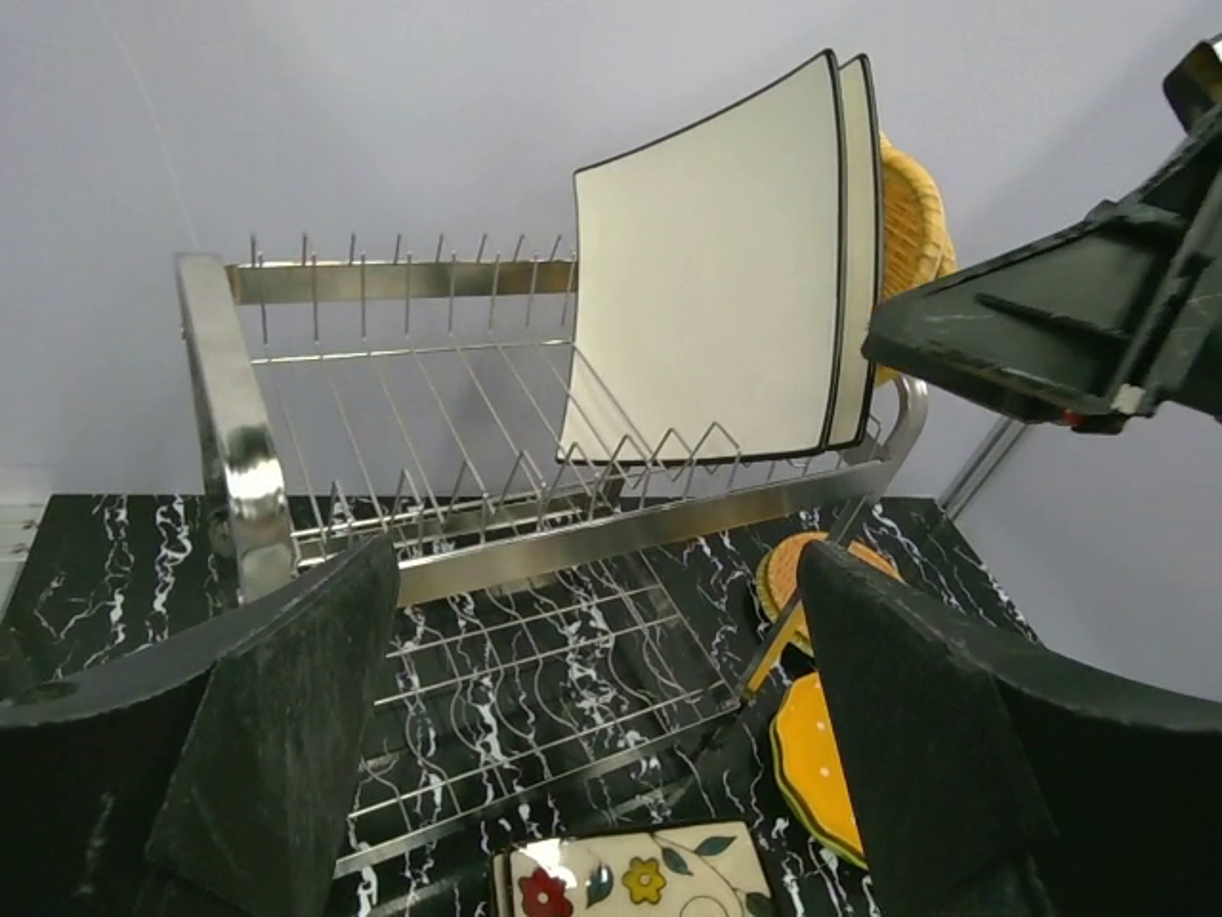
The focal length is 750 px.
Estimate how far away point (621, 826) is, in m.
0.63
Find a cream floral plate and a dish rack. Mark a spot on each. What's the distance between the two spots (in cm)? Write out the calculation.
Cream floral plate: at (697, 870), depth: about 58.9 cm
Dish rack: at (379, 396), depth: about 74.5 cm
Offset across the image: about 49.5 cm
Depth offset = 74.5 - 58.9 = 15.6 cm
Total distance = sqrt(offset across the image^2 + depth offset^2) = sqrt(49.5^2 + 15.6^2) = 51.9 cm
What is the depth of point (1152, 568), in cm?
83.4
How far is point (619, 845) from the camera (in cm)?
58.8
